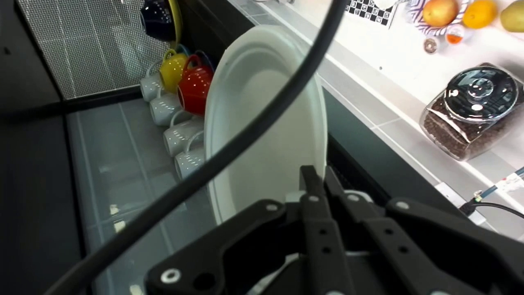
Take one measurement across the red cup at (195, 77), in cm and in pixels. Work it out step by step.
Real size ≈ 10.7 cm
Endpoints: (188, 111), (202, 51)
Apparent size = √((202 - 188)² + (111 - 51)²) = 62 px
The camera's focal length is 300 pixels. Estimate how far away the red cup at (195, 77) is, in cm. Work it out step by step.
Depth = focal length × real size / apparent size = 300 × 10.7 / 62 = 51.8 cm
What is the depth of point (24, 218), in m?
0.338
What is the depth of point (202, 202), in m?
0.612
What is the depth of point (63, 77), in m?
0.743
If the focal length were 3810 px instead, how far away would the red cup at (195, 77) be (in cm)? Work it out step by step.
Depth = focal length × real size / apparent size = 3810 × 10.7 / 62 = 657.5 cm
